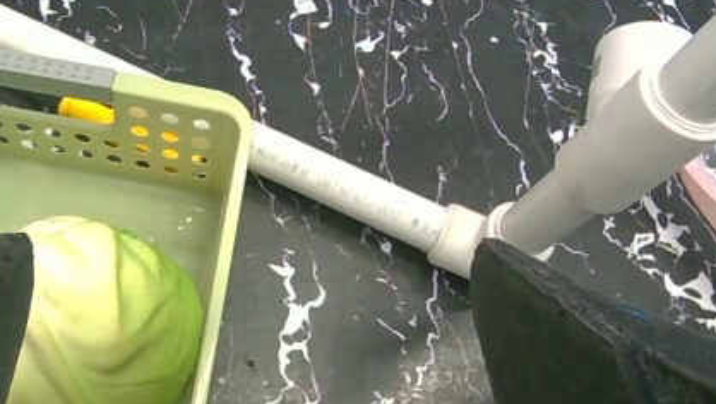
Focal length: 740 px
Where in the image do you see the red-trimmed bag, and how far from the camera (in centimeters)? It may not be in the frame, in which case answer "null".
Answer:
null
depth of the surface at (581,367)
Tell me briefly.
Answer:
Looking through the camera, the surface at (581,367) is about 10.6 cm away.
